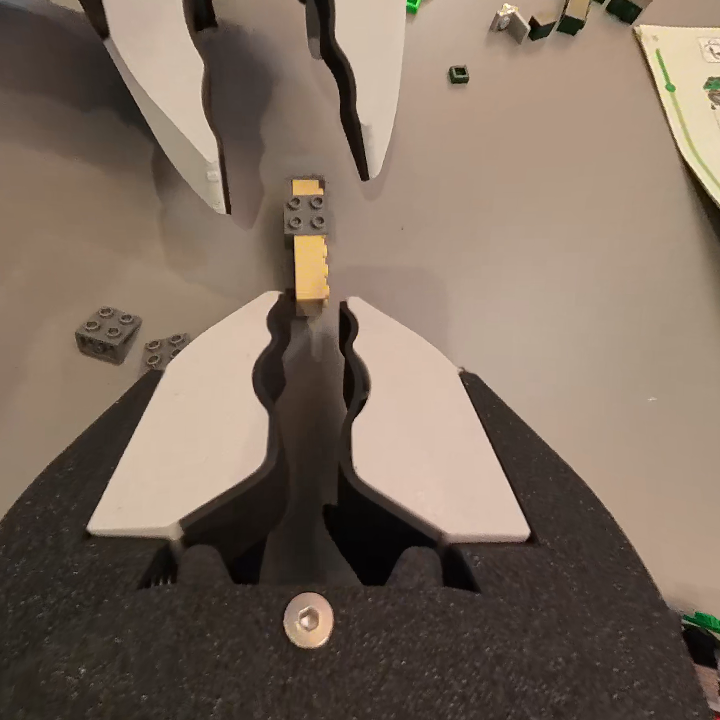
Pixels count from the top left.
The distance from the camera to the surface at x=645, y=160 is 19.8 centimetres.
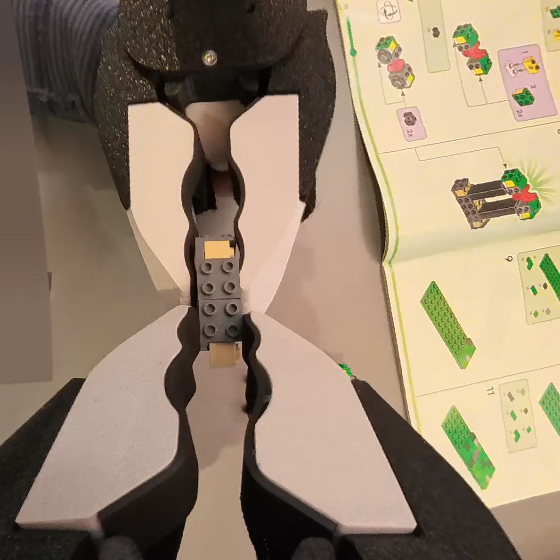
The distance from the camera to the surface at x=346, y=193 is 30.1 centimetres.
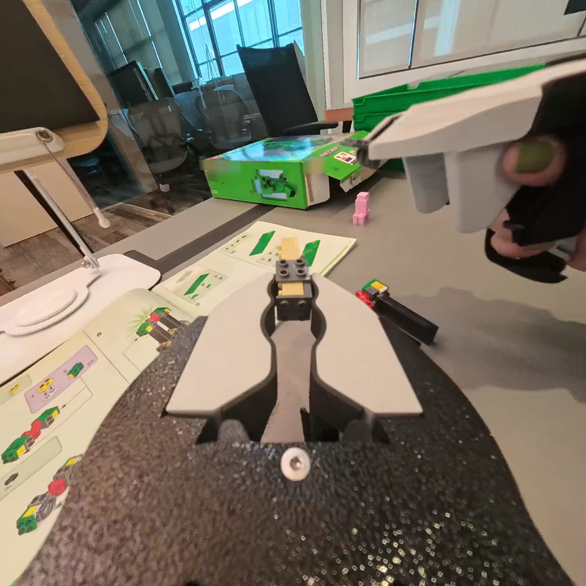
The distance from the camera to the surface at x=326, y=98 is 360.6 centimetres.
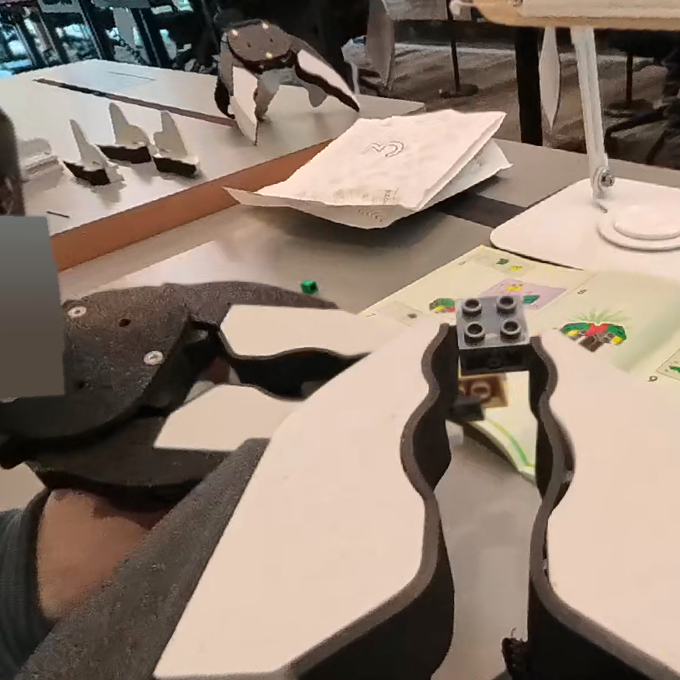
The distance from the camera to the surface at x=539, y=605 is 6.6 centimetres.
